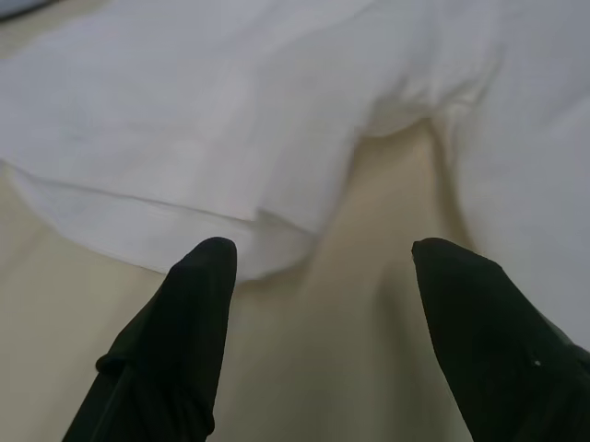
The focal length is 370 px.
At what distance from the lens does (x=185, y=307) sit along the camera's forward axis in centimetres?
6.7

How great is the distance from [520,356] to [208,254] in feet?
0.214

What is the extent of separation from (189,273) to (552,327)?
0.224ft

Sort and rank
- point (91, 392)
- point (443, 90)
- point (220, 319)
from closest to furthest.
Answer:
1. point (91, 392)
2. point (220, 319)
3. point (443, 90)

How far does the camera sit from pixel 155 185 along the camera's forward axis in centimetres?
15.9

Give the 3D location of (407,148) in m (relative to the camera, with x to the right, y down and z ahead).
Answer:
(0.045, -0.029, 0.145)

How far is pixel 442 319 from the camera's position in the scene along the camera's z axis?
82mm

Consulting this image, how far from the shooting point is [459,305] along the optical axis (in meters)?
0.074

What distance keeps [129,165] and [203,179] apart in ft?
0.124

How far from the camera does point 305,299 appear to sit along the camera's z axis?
0.116m

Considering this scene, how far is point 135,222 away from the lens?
155 millimetres

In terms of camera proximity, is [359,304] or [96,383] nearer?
[96,383]

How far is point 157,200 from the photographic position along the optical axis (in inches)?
6.12

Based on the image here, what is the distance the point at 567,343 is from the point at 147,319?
0.072 meters

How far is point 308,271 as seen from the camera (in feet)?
0.400

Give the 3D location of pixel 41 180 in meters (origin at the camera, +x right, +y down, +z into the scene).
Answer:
(-0.116, -0.019, 0.165)

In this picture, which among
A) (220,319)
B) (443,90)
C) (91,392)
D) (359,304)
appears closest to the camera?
(91,392)

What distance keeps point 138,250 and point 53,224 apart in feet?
0.139

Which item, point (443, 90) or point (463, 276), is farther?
point (443, 90)

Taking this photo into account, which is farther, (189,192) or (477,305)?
(189,192)

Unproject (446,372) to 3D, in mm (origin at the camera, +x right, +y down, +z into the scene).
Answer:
(34, 34, 81)

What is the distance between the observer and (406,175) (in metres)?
0.139

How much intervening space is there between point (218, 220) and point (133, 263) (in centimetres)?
3.9
